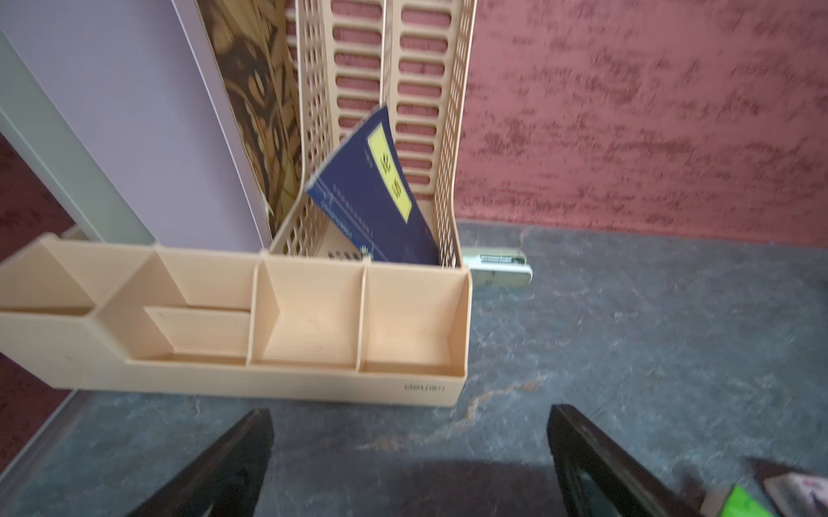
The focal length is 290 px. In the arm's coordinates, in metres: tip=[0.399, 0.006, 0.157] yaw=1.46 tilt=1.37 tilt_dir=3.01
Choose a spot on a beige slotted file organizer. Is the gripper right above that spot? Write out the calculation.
Beige slotted file organizer: pixel (268, 380)
Where the gripper would land: below the picture
Error right in the picture: about -0.096 m
Error up in the picture: about 0.072 m
Picture right, in the arm's axes = (cos(yaw), sin(yaw)) = (cos(1.46), sin(1.46)) = (0.111, 0.994)
Picture up, in the arm's axes = (-sin(yaw), cos(yaw)) = (-0.994, 0.111)
Move = error right * picture right + error up * picture up = -0.096 * (0.111, 0.994) + 0.072 * (-0.994, 0.111) = (-0.082, -0.087) m
Goal = tip + move = (0.399, 0.006) + (-0.082, -0.087) = (0.317, -0.081) m
Distance to move = sqrt((-0.082)^2 + (-0.087)^2) = 0.120 m
Lined up (within 0.02 m)? 0.120 >= 0.02, so no
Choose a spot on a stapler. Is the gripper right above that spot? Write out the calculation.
Stapler: pixel (497, 268)
Where the gripper would land: below the picture
Error right in the picture: about 0.114 m
Error up in the picture: about 0.217 m
Picture right, in the arm's axes = (cos(yaw), sin(yaw)) = (cos(1.46), sin(1.46)) = (0.111, 0.994)
Picture up, in the arm's axes = (-sin(yaw), cos(yaw)) = (-0.994, 0.111)
Move = error right * picture right + error up * picture up = 0.114 * (0.111, 0.994) + 0.217 * (-0.994, 0.111) = (-0.203, 0.137) m
Goal = tip + move = (0.399, 0.006) + (-0.203, 0.137) = (0.196, 0.143) m
Distance to move = sqrt((-0.203)^2 + 0.137^2) = 0.245 m
Lined up (within 0.02 m)? 0.245 >= 0.02, so no
